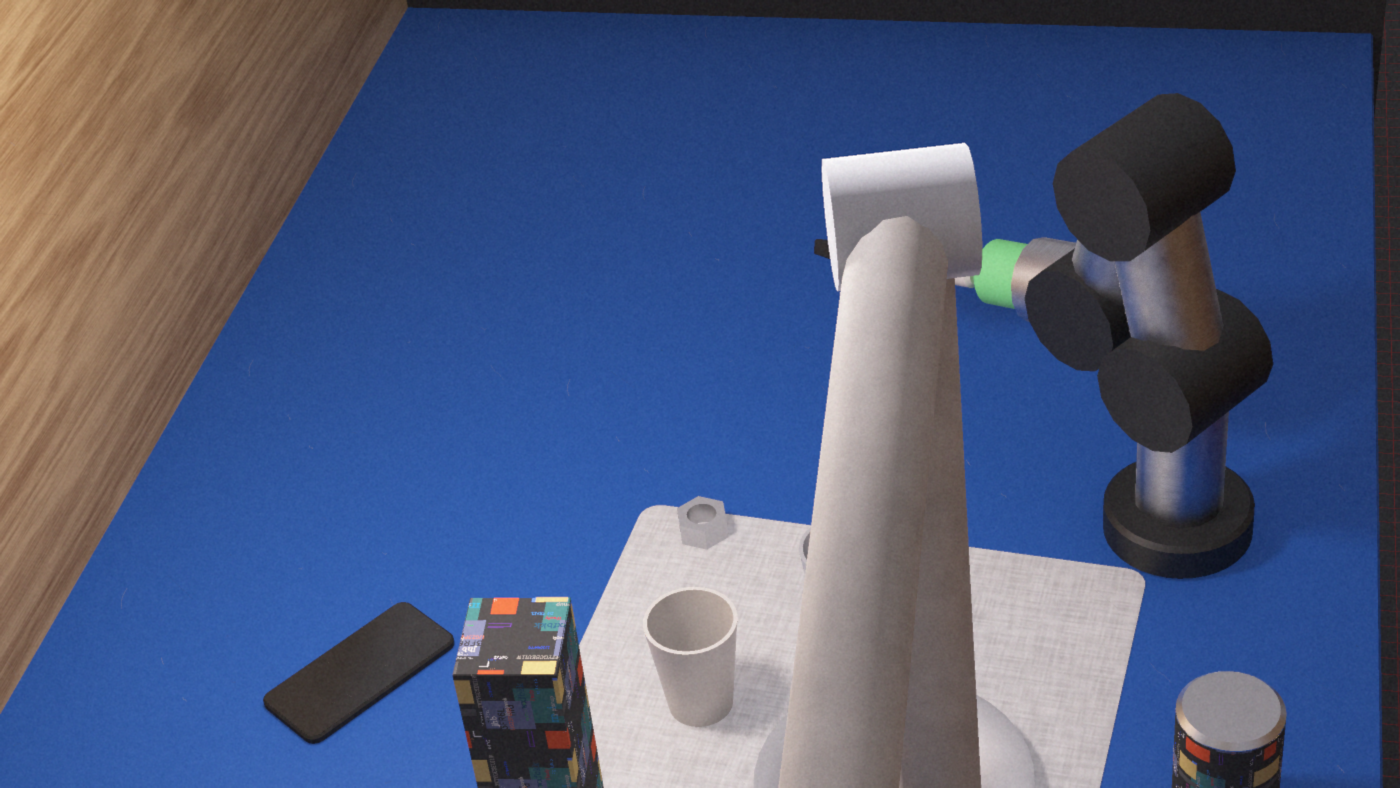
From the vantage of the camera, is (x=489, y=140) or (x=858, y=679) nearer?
(x=858, y=679)

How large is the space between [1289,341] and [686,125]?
0.683 meters

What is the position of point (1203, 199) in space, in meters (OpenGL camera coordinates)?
(0.366, 0.141, -1.728)

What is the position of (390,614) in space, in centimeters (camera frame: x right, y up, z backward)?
(-25.0, -17.8, -191.7)

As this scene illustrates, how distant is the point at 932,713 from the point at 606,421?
0.916 metres

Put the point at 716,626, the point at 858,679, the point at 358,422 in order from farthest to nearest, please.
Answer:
the point at 358,422 → the point at 716,626 → the point at 858,679

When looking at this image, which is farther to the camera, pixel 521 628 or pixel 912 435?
pixel 521 628

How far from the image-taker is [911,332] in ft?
3.379

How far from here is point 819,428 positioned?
2060 mm

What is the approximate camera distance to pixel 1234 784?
1.619 meters

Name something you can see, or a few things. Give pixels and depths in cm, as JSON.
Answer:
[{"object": "phone", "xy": [358, 672], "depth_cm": 187.0}]

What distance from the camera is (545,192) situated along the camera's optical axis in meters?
2.381

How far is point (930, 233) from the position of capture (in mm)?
1065

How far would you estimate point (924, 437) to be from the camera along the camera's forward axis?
3.308ft

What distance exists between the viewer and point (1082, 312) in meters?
1.855

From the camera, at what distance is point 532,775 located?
160.8 cm

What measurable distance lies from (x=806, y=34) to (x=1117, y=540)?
0.875 m

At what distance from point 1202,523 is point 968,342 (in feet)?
1.108
